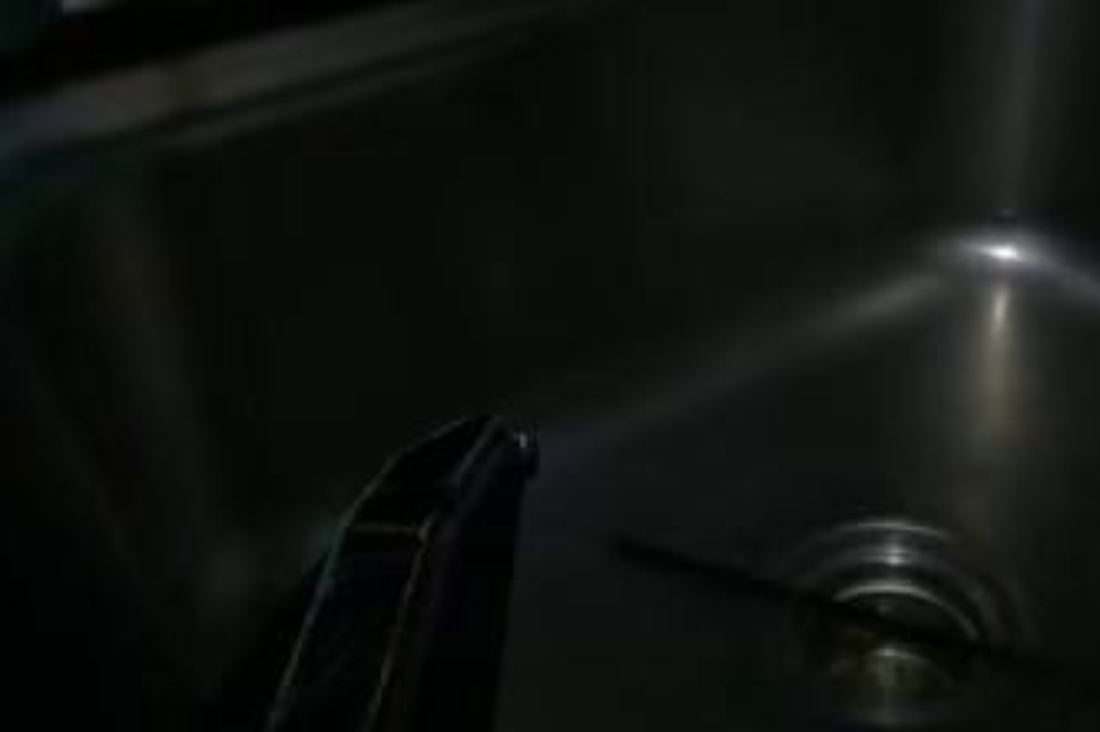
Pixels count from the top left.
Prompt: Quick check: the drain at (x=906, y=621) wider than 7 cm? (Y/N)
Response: Y.

